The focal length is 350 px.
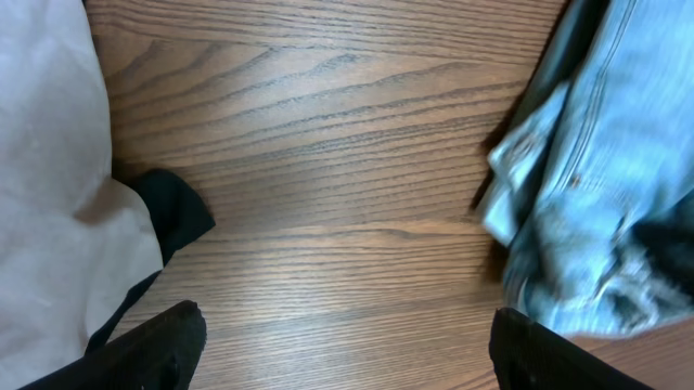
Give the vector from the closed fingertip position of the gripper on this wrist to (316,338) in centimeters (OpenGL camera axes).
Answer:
(-2.5, -8.0, -18.5)

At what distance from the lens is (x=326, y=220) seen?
0.840 feet

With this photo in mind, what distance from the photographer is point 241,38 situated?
0.21 m

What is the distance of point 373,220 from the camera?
267mm

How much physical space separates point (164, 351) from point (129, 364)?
0.038 feet

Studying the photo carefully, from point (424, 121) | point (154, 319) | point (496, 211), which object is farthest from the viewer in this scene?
point (496, 211)

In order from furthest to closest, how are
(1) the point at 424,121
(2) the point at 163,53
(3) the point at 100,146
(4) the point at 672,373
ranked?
(4) the point at 672,373
(1) the point at 424,121
(2) the point at 163,53
(3) the point at 100,146

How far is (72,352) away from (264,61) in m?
0.20

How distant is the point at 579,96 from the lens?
0.805 feet

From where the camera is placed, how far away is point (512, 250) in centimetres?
28.8

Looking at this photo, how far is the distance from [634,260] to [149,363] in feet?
1.03

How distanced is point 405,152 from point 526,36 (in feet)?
0.42

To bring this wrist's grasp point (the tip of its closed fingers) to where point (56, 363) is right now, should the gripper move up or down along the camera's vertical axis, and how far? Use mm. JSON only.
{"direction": "down", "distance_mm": 54}

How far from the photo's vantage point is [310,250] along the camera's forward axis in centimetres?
25.9

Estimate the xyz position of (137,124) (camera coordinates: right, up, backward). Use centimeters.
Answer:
(-12.4, 4.2, -20.5)

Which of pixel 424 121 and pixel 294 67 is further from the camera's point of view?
pixel 424 121

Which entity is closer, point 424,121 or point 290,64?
point 290,64

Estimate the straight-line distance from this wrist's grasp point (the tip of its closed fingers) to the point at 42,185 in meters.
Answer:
0.15

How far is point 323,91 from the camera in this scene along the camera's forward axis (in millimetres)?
232

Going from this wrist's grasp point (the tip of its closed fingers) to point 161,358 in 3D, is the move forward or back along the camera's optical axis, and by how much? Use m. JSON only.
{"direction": "back", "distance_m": 0.020}

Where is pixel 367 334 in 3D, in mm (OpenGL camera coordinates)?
(15, -115, -294)

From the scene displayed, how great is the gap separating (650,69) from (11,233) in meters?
0.39

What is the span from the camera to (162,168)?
0.21 meters

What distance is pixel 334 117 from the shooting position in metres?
0.24

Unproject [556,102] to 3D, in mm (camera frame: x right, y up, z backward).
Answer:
(152, 68, -255)

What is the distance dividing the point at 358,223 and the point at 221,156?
4.22 inches

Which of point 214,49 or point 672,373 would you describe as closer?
point 214,49
